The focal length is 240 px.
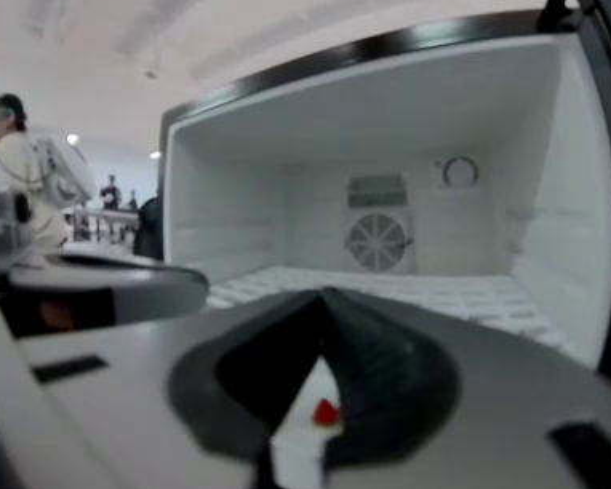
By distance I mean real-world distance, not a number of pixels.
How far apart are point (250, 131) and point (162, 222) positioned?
0.147 meters

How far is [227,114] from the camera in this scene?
204 millimetres

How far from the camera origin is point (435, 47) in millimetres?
108

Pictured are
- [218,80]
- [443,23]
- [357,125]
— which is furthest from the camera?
[218,80]

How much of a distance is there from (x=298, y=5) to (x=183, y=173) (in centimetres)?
267.4

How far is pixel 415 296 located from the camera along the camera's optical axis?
26.0cm

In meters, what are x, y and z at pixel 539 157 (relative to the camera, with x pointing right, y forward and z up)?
(0.198, 0.143, 0.059)

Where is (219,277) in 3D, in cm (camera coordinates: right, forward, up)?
(-11.4, 32.7, -4.7)

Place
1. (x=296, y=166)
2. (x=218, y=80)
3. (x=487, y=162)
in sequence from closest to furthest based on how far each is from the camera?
(x=487, y=162), (x=296, y=166), (x=218, y=80)

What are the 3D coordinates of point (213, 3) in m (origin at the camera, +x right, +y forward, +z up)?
(-0.998, 1.569, 2.329)

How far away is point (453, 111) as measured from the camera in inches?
6.94

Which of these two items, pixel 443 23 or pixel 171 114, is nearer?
pixel 443 23

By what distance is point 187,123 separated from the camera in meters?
0.227

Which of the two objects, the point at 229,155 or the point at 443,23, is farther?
the point at 229,155

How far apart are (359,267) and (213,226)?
0.220 m

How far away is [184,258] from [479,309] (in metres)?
0.313

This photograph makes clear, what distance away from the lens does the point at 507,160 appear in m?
0.213

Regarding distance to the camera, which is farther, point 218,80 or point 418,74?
point 218,80

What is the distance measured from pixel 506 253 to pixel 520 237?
2.17 inches

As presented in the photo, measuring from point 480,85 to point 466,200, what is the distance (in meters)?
0.187

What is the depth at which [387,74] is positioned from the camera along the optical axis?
0.442 ft

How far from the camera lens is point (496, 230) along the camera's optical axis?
27.5 centimetres

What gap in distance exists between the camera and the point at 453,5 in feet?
4.679
